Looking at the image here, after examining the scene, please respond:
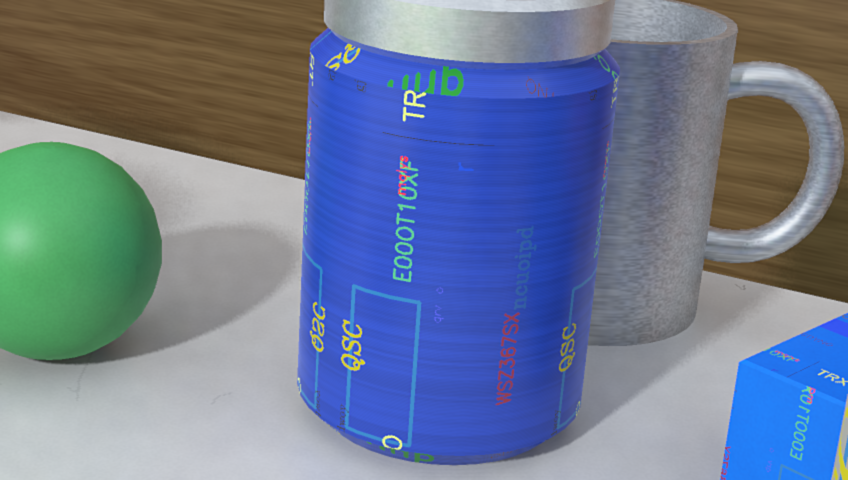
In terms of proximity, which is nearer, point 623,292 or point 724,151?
point 623,292

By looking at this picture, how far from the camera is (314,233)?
341 millimetres

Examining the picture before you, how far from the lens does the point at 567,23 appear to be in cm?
31.2

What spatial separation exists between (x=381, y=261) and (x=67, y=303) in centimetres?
8.5

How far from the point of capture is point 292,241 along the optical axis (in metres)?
0.48

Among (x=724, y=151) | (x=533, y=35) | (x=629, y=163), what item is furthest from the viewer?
(x=724, y=151)

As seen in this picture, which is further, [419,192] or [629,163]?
[629,163]

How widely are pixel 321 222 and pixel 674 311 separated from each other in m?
0.13

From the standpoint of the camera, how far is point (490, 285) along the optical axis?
0.33 metres

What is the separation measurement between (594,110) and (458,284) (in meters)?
0.05

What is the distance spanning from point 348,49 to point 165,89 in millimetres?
654

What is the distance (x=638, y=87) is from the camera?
38.8 centimetres

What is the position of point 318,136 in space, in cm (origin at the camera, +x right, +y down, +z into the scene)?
(-2.4, -2.4, 33.3)

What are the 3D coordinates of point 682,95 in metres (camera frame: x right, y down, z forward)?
(0.070, -0.039, 0.393)

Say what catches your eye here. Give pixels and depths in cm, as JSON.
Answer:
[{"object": "ball", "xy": [71, 250], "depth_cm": 35.5}]

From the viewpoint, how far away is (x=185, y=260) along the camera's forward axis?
0.46 meters

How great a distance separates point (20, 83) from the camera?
1.01 m

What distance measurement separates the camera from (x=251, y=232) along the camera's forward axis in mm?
481
